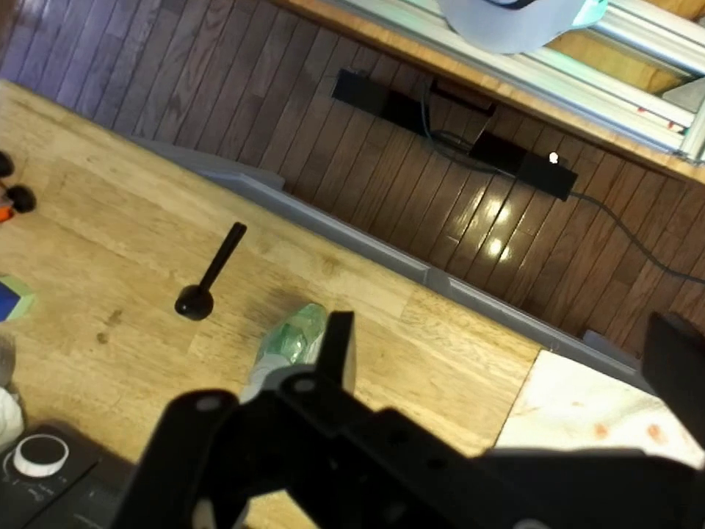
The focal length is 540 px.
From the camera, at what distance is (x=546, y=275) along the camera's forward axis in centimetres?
139.9

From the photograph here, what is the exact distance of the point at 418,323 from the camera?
53.8 cm

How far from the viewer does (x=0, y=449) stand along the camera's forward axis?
56.9cm

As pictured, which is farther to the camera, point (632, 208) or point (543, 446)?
point (632, 208)

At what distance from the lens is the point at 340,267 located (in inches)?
21.48

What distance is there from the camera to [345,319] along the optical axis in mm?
153

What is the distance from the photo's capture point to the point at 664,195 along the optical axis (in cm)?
132.8

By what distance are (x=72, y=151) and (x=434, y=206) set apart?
0.985m

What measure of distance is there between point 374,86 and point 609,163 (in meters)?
0.630

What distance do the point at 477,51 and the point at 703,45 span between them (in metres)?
0.212

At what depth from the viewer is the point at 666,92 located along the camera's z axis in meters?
0.497

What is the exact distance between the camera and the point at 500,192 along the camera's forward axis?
1.390 metres

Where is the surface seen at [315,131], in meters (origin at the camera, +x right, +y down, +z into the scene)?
(-0.096, -0.354, 1.448)

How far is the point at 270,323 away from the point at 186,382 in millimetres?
112

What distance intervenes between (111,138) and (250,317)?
228mm

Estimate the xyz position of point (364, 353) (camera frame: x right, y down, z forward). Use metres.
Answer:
(0.013, 0.091, 0.550)

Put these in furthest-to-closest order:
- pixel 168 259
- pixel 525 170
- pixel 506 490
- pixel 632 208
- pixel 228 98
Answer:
1. pixel 228 98
2. pixel 632 208
3. pixel 525 170
4. pixel 168 259
5. pixel 506 490

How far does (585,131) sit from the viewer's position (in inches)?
21.41

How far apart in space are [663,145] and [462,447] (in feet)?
1.189

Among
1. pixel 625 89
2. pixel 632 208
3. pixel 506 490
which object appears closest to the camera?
pixel 506 490

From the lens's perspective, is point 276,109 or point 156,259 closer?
point 156,259

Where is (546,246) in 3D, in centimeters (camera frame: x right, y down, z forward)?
(51.5, -4.8, 138.9)

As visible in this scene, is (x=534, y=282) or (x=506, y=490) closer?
(x=506, y=490)
